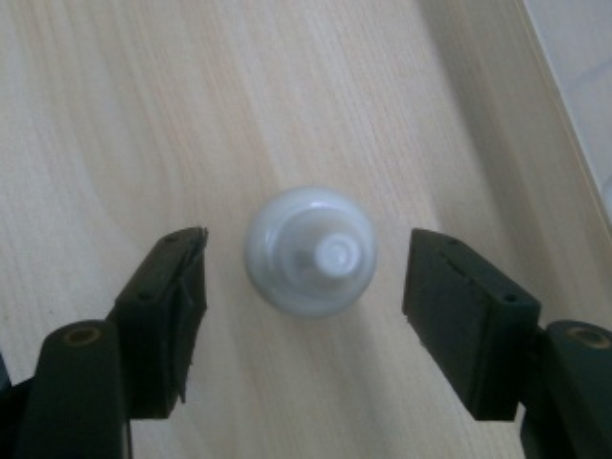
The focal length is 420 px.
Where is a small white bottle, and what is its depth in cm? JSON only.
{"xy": [310, 245], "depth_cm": 14.1}
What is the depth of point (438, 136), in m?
0.142
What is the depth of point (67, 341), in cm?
6.4
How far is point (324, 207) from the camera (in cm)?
14.1
